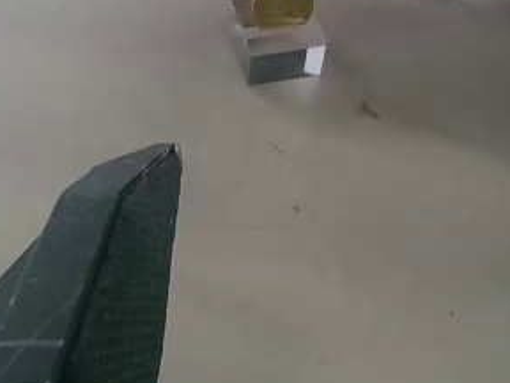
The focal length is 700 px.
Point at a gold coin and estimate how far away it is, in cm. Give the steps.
Pixel: (278, 7)
Endpoints: (252, 2), (312, 2)
Span in pixels = 312 − 252 = 60 px
True span ≈ 2.2 cm
Distance from the camera = focal length × true span / span in pixels = 700 × 2.2 / 60 = 25.7 cm
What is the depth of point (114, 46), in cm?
25.7
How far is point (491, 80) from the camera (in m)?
0.266
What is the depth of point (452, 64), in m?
0.270
